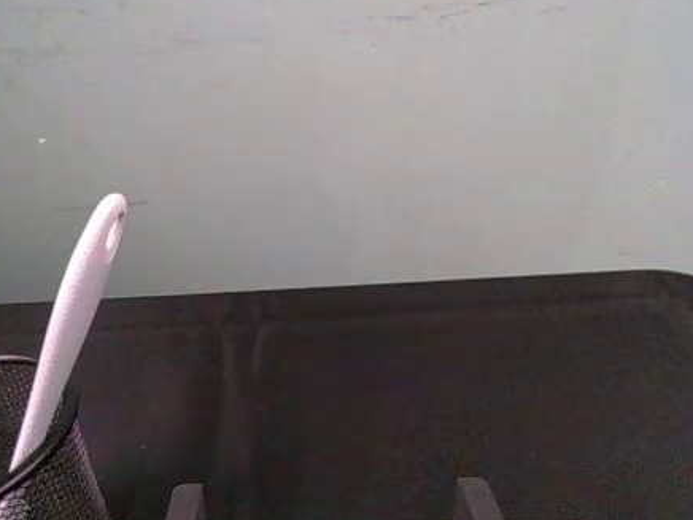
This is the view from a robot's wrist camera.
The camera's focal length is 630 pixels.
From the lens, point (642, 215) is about 31.4 inches away.
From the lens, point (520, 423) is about 13.9 inches away.
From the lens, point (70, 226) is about 30.4 inches away.
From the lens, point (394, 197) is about 30.4 inches away.
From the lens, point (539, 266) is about 32.7 inches away.
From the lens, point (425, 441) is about 13.5 inches away.
